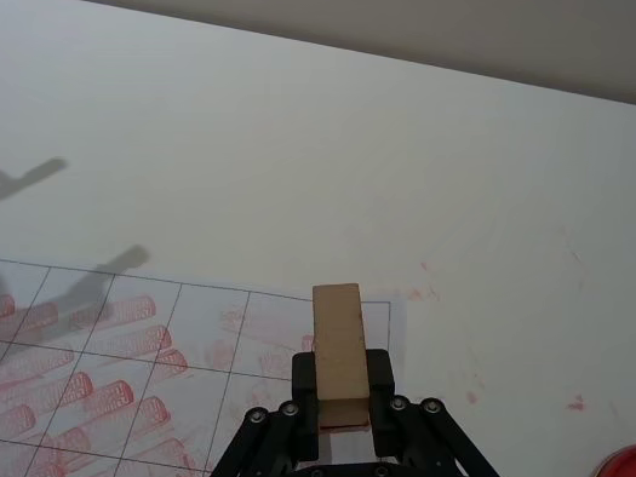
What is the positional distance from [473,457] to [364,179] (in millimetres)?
161

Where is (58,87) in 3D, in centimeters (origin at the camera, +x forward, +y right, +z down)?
(29.6, -16.0, -9.3)

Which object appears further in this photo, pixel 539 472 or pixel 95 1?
pixel 95 1

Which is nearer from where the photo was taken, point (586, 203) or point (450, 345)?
point (450, 345)

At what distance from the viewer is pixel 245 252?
0.238 m

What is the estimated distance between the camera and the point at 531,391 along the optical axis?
0.200m

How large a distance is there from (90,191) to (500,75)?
26.7 centimetres

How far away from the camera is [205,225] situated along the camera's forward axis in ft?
0.807

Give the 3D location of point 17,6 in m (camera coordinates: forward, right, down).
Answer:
(0.335, -0.210, -0.162)

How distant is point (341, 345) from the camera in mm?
164

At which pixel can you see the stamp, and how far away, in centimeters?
(341, 343), 16.5 centimeters

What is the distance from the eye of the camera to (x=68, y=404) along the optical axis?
200mm

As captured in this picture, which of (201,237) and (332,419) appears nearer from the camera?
(332,419)

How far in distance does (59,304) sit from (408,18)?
26.8 cm

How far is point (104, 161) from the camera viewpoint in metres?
0.267

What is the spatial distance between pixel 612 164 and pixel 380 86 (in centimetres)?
14.1

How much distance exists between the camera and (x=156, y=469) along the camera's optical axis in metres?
0.186

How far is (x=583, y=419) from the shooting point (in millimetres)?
194
